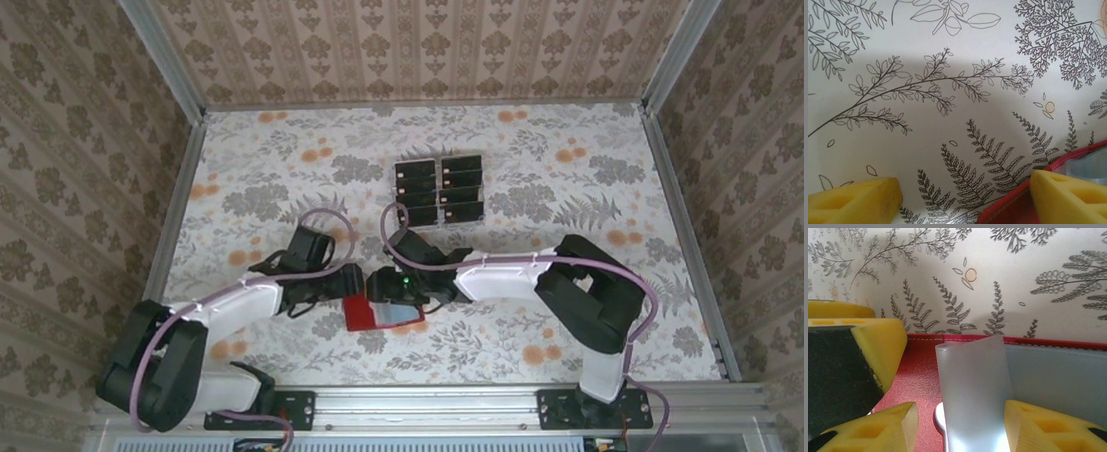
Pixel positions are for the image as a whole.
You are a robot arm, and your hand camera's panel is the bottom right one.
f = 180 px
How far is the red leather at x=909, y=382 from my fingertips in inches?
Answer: around 2.2 inches
